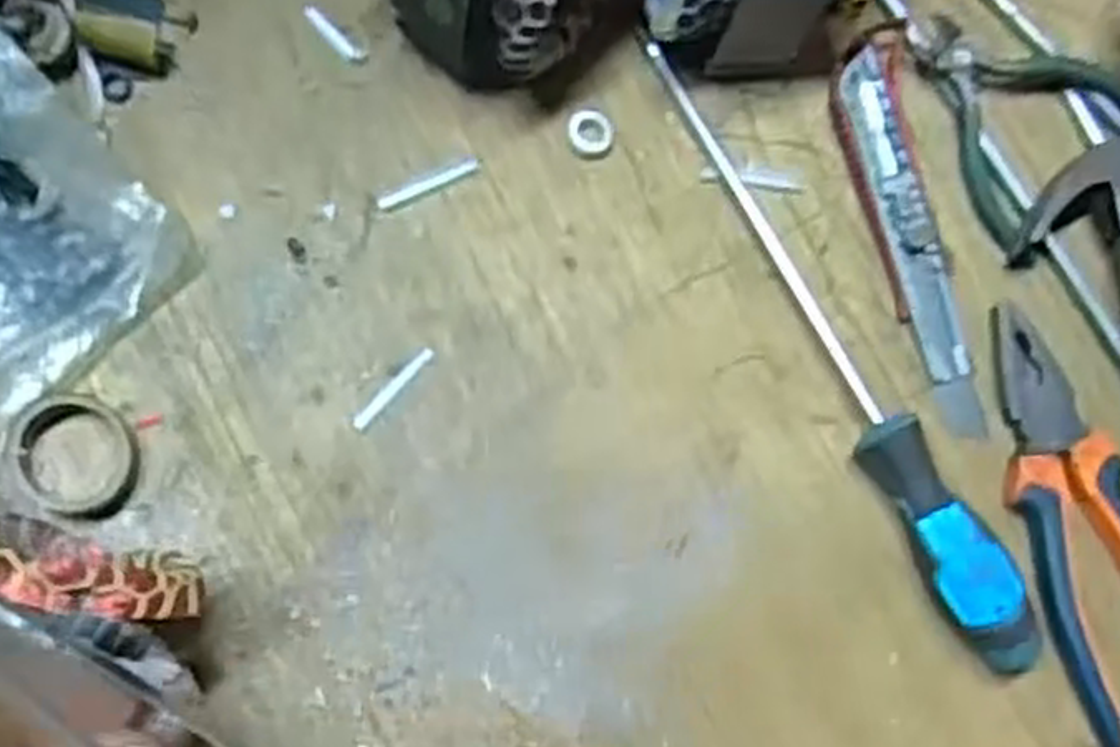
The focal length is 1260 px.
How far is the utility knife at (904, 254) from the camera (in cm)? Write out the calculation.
Edges: (862, 41), (959, 435)
Actual size across the line of sight ≈ 17.2 cm
Apparent size = √((959 - 862)² + (435 - 41)²) = 406 px
Distance = focal length × actual size / apparent size = 1260 × 17.2 / 406 = 53.4 cm
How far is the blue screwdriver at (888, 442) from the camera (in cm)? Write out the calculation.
Edges: (651, 42), (1027, 671)
Actual size across the line of sight ≈ 29.8 cm
Apparent size = √((1027 - 651)² + (671 - 42)²) = 733 px
Distance = focal length × actual size / apparent size = 1260 × 29.8 / 733 = 51.2 cm
